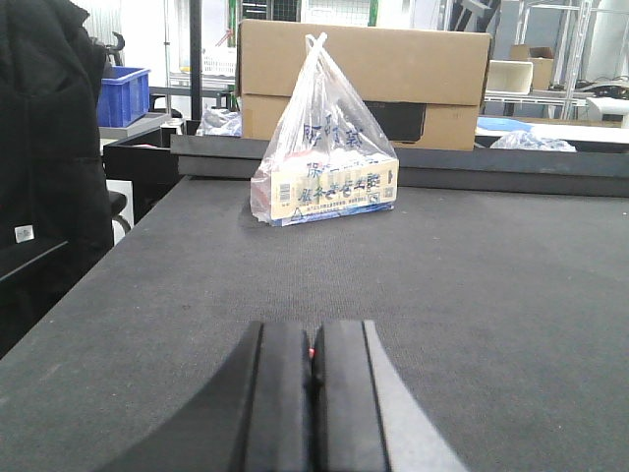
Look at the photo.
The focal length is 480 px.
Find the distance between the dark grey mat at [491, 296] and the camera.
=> 52.1 centimeters
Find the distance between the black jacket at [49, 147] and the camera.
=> 89.9 centimeters
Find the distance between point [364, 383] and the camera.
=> 8.7 centimeters
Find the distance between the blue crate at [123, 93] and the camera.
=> 141.0 centimeters
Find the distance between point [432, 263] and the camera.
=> 59.6 centimeters
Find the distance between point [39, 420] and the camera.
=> 32.3 centimeters
